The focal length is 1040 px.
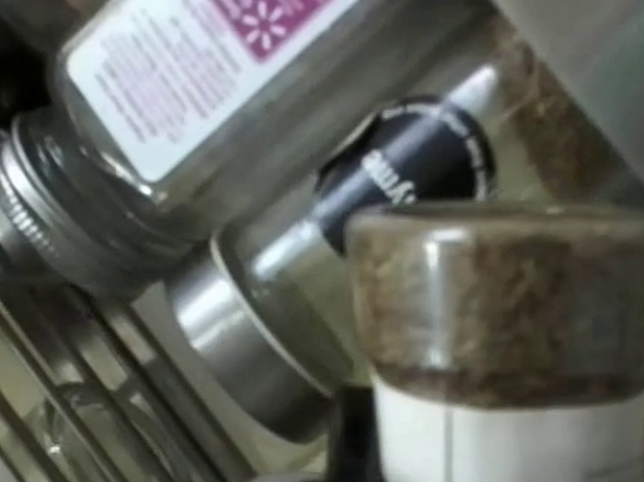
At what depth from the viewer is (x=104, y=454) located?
0.654ft

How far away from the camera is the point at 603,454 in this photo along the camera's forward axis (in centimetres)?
12.9

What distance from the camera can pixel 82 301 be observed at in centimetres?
24.2

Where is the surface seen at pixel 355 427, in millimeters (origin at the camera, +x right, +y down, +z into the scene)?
(5, 27, 146)

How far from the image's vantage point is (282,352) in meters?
0.18

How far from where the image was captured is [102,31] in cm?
19.2

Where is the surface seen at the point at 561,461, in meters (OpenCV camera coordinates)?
(0.029, 0.027, 0.127)

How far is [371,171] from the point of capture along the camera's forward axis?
0.18 m

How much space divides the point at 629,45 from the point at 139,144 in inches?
3.52

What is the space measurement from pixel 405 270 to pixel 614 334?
2.7cm

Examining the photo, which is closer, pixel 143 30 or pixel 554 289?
pixel 554 289

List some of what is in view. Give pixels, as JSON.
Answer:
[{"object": "glass jar", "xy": [515, 310]}]

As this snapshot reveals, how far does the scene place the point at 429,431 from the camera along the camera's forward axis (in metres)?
0.13

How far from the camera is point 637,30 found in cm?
13.6

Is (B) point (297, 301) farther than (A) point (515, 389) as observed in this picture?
Yes

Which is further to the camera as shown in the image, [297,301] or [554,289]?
[297,301]

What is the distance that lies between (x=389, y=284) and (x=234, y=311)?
5.6 centimetres
